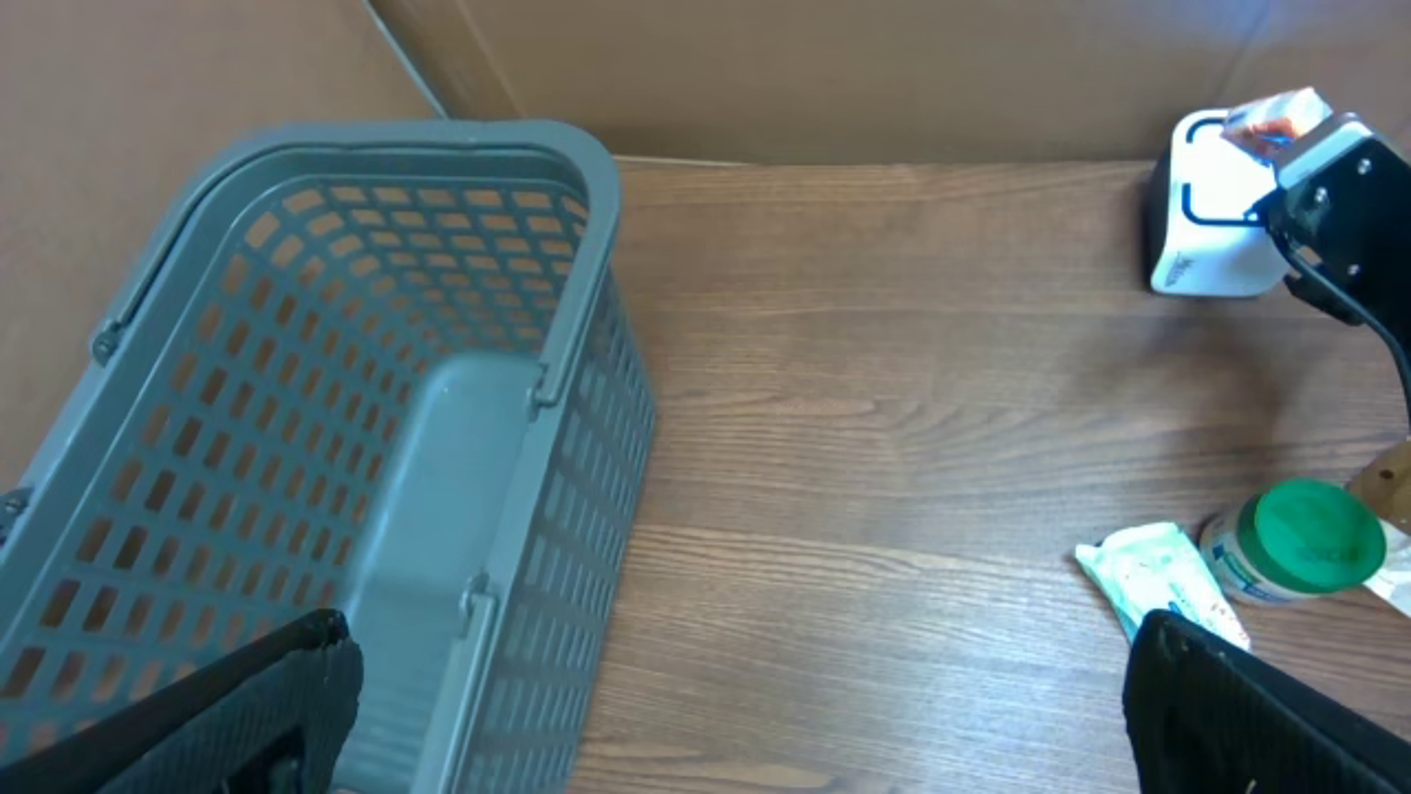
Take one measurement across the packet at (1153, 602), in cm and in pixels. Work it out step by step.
Physical size ≈ 6.5 cm
Edges: (1123, 623), (1206, 568)
Apparent size = √((1206 - 1123)² + (623 - 568)²) = 100 px
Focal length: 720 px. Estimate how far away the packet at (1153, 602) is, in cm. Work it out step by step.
Distance = focal length · physical size / apparent size = 720 · 6.5 / 100 = 46.8 cm
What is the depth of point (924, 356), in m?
0.61
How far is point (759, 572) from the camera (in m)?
0.56
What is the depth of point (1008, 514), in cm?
54.2
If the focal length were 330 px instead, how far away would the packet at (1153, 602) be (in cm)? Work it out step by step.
Distance = focal length · physical size / apparent size = 330 · 6.5 / 100 = 21.4 cm
